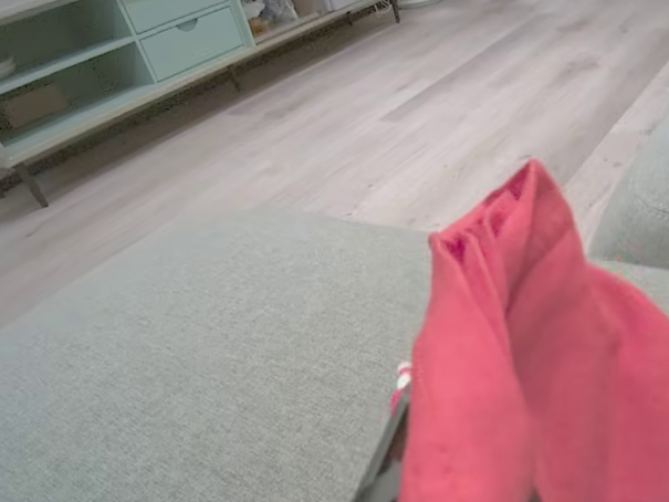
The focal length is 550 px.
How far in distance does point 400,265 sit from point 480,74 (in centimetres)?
170.6

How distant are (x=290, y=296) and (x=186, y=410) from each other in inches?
3.91

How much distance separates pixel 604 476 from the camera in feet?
0.37

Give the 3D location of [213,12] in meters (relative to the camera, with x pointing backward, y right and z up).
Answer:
(-2.144, -0.396, 0.805)

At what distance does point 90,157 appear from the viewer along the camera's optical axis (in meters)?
2.19

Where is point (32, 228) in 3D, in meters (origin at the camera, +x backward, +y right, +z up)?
(-1.750, -0.841, 0.051)

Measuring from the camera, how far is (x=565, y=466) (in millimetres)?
113

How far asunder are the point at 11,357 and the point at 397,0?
2.88m

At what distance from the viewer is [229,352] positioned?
1.023ft

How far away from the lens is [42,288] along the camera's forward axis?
138.6 cm

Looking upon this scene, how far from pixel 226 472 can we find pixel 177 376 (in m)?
0.09

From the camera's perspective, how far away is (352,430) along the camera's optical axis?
230mm

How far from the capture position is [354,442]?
0.22 metres

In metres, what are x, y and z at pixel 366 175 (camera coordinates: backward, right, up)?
(-1.439, 0.085, 0.188)

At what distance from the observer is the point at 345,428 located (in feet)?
0.76

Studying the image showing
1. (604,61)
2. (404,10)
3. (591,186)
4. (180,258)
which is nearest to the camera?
(180,258)

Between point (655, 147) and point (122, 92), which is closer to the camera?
point (655, 147)

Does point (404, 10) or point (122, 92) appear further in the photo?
point (404, 10)

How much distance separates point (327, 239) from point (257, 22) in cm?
225.7

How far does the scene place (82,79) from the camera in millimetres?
2133

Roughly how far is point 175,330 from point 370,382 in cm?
15.0

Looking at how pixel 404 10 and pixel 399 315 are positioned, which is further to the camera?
pixel 404 10

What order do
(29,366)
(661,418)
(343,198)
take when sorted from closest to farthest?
1. (661,418)
2. (29,366)
3. (343,198)
